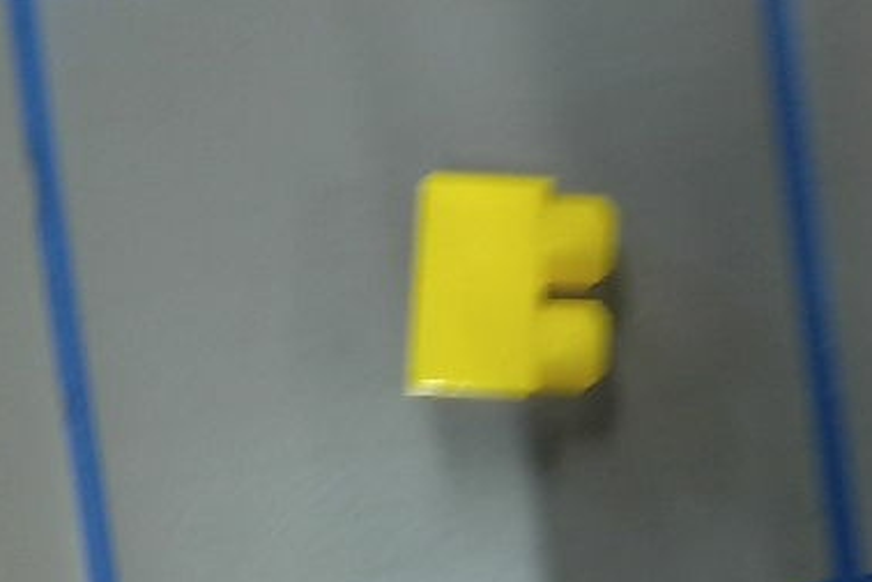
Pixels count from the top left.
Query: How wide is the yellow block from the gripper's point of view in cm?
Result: 4.7
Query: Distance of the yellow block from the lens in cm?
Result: 28.9
